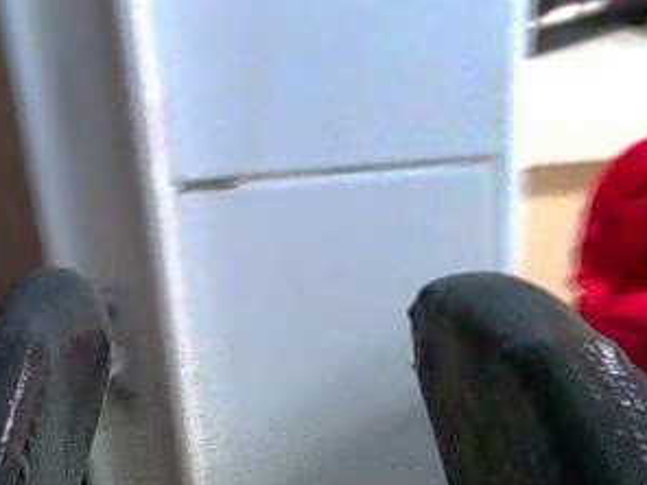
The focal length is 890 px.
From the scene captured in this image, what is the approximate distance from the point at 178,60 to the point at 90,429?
245 millimetres

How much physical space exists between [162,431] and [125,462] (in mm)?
28

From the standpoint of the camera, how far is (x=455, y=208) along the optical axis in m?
0.36

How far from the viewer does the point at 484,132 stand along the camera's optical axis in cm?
35.0

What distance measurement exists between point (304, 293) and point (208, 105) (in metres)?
0.09

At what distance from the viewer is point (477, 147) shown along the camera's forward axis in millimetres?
353

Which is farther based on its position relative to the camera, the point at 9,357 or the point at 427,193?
the point at 427,193

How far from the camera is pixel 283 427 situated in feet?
1.30

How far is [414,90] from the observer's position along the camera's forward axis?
339 millimetres

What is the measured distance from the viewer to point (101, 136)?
1.078 ft

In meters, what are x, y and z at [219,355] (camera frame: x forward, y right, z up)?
(0.375, -0.044, -0.047)

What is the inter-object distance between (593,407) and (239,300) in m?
0.30

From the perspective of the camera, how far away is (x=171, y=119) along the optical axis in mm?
329

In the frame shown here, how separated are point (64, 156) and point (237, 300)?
0.09 metres

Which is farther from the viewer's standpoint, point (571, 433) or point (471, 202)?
point (471, 202)

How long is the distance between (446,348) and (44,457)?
0.04 m

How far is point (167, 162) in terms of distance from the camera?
336mm

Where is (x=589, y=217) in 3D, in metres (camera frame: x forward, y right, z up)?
(0.449, 0.124, 0.012)

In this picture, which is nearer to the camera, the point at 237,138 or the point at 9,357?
the point at 9,357

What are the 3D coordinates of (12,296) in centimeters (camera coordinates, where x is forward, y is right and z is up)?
(8.5, -3.1, -0.5)

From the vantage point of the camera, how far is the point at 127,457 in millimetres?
397
